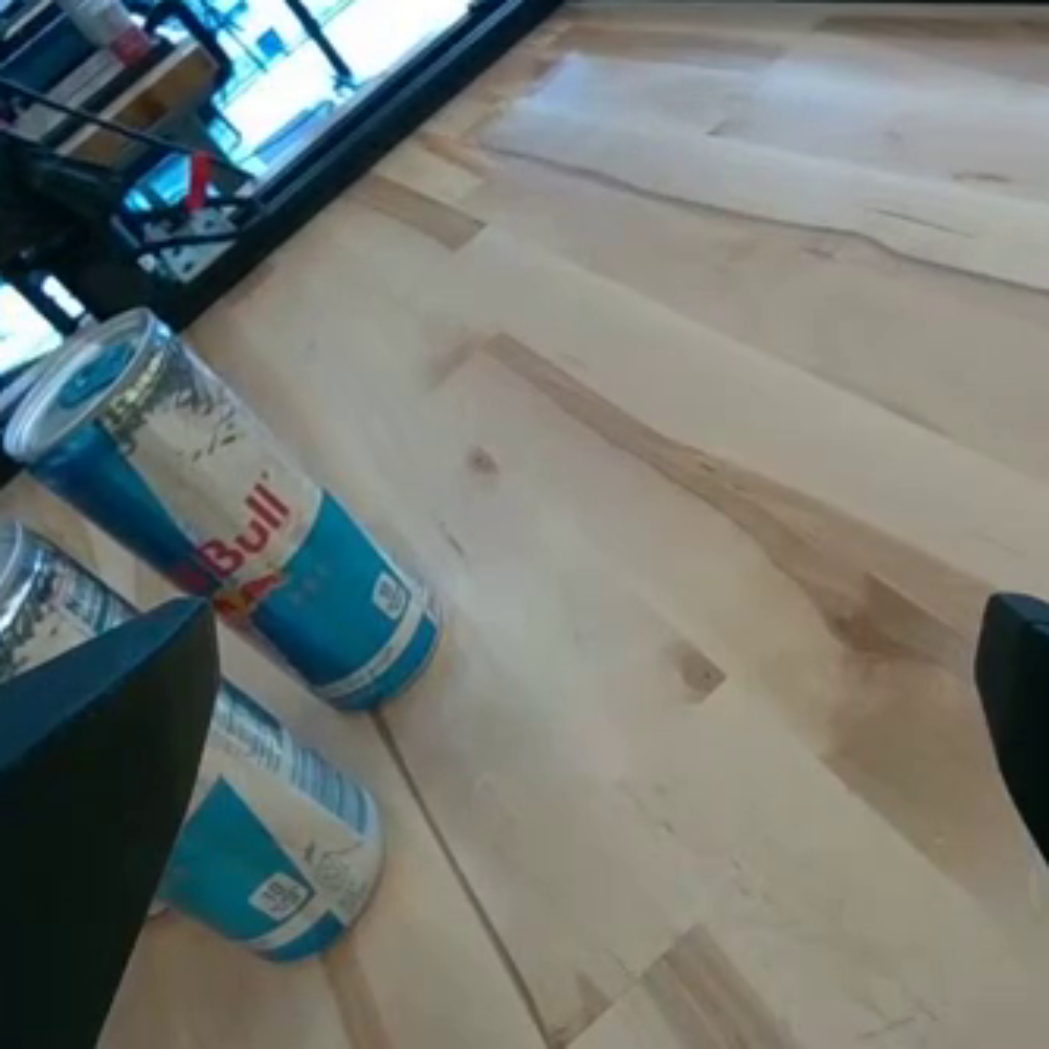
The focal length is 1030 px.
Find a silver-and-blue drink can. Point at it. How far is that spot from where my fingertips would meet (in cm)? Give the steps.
Where the fingertips would meet: pixel (616, 661), depth ≈ 10.9 cm
Silver-and-blue drink can: pixel (136, 438), depth ≈ 25.6 cm
Ahead = object depth - fingertip depth = 25.6 - 10.9 = 14.7 cm
Right of the fingertips ≈ -10.5 cm
Down from the fingertips ≈ -3.0 cm
Distance = √(ahead² + right² + down²) = √(14.7² + (-10.5)² + (-3.0)²) = 18.3 cm
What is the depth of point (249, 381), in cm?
57.8
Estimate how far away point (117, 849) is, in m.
0.09
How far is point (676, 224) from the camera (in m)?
0.44
